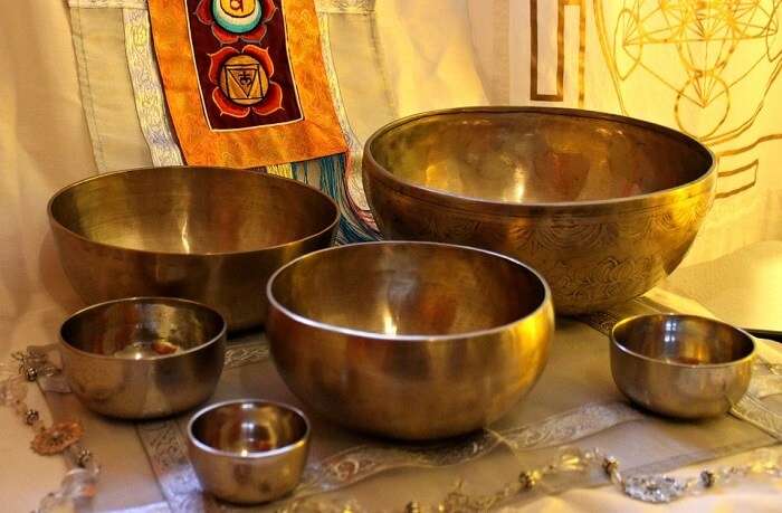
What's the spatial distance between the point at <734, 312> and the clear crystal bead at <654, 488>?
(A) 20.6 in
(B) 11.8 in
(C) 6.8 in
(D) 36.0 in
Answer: (A) 20.6 in
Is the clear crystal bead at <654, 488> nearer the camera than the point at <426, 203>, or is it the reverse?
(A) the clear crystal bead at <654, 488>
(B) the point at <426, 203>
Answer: (A) the clear crystal bead at <654, 488>
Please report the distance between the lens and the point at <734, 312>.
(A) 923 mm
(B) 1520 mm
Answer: (B) 1520 mm
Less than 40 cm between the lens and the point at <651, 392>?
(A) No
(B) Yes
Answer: (A) No
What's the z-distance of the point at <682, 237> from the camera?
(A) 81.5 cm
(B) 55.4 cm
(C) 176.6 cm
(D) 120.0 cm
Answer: (D) 120.0 cm
